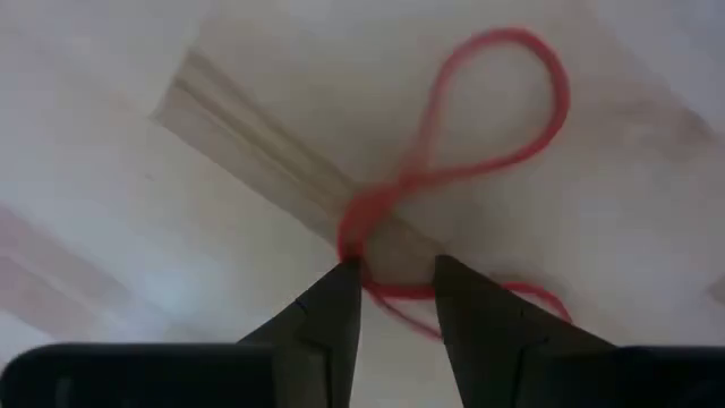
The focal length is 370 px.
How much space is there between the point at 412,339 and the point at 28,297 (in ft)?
0.45

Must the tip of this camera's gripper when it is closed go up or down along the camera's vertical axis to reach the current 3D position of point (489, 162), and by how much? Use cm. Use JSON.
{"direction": "up", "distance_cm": 3.1}

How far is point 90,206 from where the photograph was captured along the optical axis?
11.6cm

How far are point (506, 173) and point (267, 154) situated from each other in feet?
0.23

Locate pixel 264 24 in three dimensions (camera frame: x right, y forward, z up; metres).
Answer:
(-0.026, 0.095, 0.048)

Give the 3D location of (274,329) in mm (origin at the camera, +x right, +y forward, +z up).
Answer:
(-15, 63, -21)

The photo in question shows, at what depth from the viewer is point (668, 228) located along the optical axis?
108 millimetres

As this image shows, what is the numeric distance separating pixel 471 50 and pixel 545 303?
8.1 cm

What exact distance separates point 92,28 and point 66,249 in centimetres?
7.2

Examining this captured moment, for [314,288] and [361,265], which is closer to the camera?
[314,288]

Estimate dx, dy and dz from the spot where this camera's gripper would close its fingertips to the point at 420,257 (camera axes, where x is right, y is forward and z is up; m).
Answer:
(0.007, 0.007, 0.003)

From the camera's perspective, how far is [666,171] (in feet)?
0.34

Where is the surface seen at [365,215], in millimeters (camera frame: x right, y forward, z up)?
(1, 112, -3)

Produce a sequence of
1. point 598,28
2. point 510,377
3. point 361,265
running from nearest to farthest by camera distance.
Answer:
1. point 510,377
2. point 598,28
3. point 361,265

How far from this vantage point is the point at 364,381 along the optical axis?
0.441ft

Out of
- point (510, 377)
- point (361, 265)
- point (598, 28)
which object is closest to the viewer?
point (510, 377)

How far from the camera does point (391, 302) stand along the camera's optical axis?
0.12 meters

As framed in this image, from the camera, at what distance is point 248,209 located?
11.3cm

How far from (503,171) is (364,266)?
51mm

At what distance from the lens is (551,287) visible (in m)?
0.12

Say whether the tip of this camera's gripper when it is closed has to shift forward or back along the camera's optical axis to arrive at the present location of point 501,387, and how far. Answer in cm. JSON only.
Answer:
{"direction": "back", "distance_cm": 4.2}

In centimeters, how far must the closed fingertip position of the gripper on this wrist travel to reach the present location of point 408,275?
1.1

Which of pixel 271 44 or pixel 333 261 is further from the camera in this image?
pixel 333 261

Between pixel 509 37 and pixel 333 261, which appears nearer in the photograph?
pixel 509 37

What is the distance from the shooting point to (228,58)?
99 mm

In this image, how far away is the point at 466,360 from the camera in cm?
8.2

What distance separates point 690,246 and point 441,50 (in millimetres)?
95
